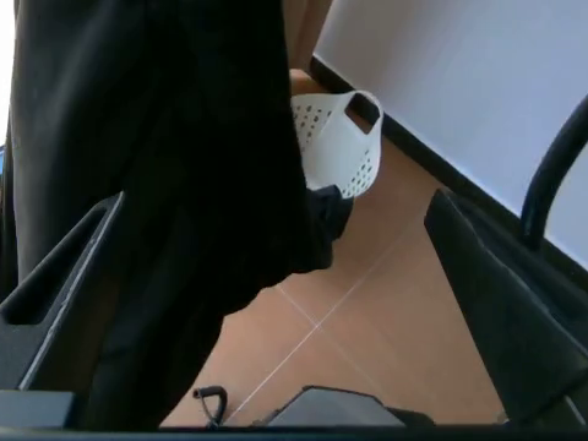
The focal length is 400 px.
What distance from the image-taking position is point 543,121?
56.13 inches

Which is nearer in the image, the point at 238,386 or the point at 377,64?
the point at 238,386

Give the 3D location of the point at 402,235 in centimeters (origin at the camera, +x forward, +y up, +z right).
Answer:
(147.8, -5.5, 38.1)

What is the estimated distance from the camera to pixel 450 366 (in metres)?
1.25

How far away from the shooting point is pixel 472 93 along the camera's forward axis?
1.53 meters

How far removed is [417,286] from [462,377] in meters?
0.30

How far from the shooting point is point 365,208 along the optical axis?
1.50 metres

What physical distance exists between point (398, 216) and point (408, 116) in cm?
46.1

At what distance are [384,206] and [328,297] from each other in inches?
17.88

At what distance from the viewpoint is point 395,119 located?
1.75 m

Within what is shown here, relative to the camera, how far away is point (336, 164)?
1.37m

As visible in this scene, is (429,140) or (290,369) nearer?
(290,369)

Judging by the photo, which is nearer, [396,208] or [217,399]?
[217,399]

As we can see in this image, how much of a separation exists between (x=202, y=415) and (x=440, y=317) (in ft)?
2.63

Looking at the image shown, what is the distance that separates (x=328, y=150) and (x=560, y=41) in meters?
0.76

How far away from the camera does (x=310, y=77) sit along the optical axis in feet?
5.92

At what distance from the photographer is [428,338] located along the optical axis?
1.29 m

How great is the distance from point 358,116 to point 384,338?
2.990 ft

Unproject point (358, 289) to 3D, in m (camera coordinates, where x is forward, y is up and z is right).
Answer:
(1.307, -0.221, 0.200)

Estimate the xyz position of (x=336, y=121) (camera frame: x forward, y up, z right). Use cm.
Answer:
(129.7, 31.5, 13.0)

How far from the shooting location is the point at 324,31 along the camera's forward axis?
1693 mm
